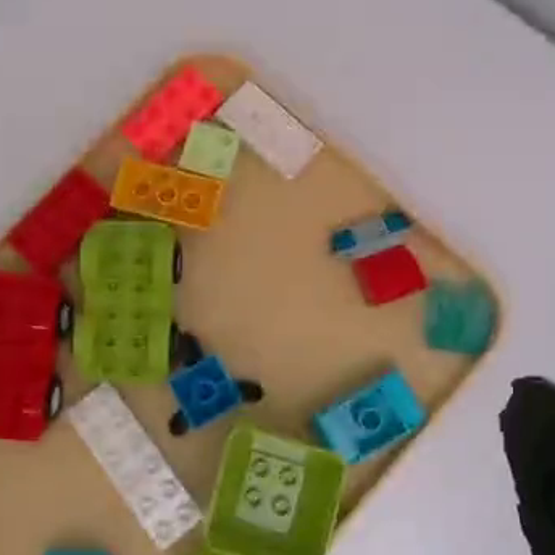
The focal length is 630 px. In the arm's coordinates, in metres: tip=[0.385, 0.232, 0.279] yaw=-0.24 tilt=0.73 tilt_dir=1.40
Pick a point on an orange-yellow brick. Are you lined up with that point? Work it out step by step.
Orange-yellow brick: at (160, 192)
Where the gripper would land if lowered straight down: (229, 376)
Error right in the image ≈ -0.041 m
Error up in the image ≈ 0.109 m
Image right, in the arm's axes = (cos(yaw), sin(yaw)) = (cos(-0.24), sin(-0.24)) = (0.971, -0.238)
Image up, in the arm's axes = (-sin(yaw), cos(yaw)) = (0.238, 0.971)
Move = error right × image right + error up × image up = -0.041 × (0.971, -0.238) + 0.109 × (0.238, 0.971) = (-0.014, 0.116) m
Target = tip + move = (0.385, 0.232) + (-0.014, 0.116) = (0.371, 0.348) m
Distance to move = √((-0.014)² + 0.116²) = 0.117 m
Lined up (within 0.02 m)? 0.117 ≥ 0.02, so no
